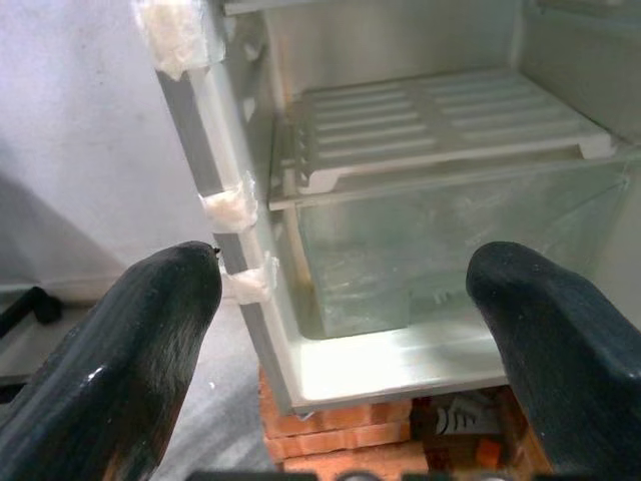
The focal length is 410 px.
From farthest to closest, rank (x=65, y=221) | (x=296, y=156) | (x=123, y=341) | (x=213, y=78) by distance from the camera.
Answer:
1. (x=65, y=221)
2. (x=296, y=156)
3. (x=213, y=78)
4. (x=123, y=341)

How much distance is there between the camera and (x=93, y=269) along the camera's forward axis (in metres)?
0.914

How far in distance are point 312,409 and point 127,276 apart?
462 millimetres

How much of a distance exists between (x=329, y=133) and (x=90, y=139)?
0.504 m

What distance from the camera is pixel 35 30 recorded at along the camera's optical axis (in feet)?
2.056

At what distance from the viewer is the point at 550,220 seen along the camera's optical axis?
1.475 feet

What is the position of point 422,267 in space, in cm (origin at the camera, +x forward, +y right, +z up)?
(47.8, 11.6, -3.2)

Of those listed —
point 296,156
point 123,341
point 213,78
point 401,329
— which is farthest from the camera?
point 401,329

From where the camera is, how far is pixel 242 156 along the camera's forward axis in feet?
1.039

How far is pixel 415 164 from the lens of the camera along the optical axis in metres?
0.398

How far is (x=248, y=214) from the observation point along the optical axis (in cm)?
32.3

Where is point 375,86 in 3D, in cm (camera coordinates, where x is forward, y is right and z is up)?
(55.8, 7.1, 20.8)

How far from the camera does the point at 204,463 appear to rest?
678 mm

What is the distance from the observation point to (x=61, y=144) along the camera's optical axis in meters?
0.739

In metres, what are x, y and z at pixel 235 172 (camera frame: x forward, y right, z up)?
(0.300, -0.063, 0.049)

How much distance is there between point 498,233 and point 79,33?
67.0 centimetres

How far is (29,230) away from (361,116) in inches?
29.87

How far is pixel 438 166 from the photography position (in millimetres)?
399

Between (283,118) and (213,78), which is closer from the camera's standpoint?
(213,78)

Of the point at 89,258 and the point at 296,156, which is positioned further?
the point at 89,258

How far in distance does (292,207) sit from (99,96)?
1.614ft

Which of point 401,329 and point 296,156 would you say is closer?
point 296,156

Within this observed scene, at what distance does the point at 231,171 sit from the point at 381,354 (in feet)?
1.054
